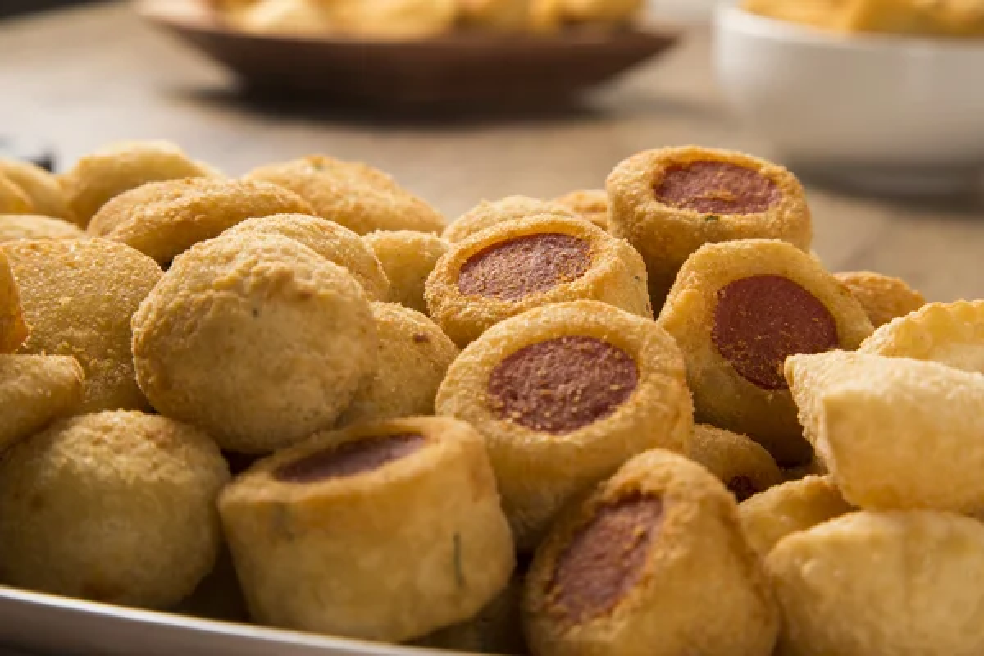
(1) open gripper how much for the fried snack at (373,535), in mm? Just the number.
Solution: 37
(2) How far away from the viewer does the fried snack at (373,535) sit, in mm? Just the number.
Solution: 283
